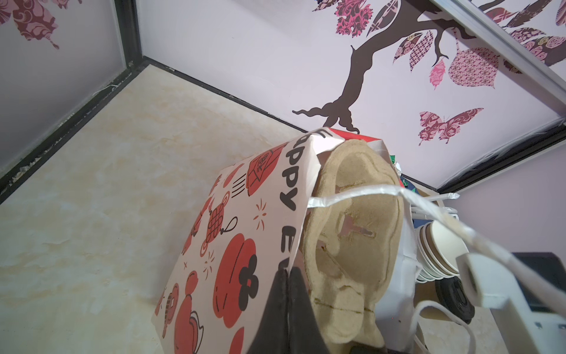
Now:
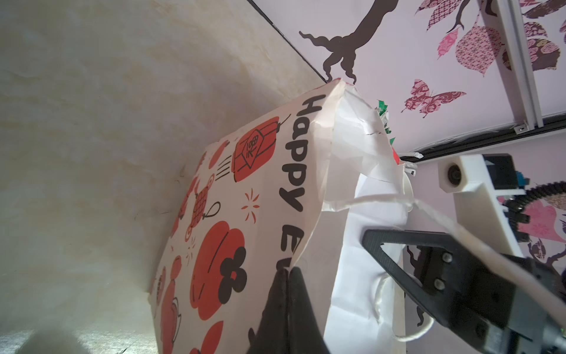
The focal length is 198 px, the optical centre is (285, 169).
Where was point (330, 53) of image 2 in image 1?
[325, 118]
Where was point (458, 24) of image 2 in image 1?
[440, 56]
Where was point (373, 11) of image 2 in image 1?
[352, 74]
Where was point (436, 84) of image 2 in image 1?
[445, 110]
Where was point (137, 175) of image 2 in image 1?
[152, 307]
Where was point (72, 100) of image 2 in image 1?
[96, 248]
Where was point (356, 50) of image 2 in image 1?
[350, 108]
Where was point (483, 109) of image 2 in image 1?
[513, 116]
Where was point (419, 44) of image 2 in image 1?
[409, 83]
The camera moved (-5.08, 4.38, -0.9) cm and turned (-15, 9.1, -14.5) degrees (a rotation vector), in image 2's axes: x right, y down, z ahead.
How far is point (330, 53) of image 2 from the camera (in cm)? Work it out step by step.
Same point in image 1: (325, 118)
Lens distortion: small, but non-square pixels can throw off triangulation
Estimated depth ≈ 64.0 cm
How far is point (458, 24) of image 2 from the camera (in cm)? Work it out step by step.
Same point in image 1: (440, 56)
Lens distortion: small, but non-square pixels can throw off triangulation
Estimated depth ≈ 51.4 cm
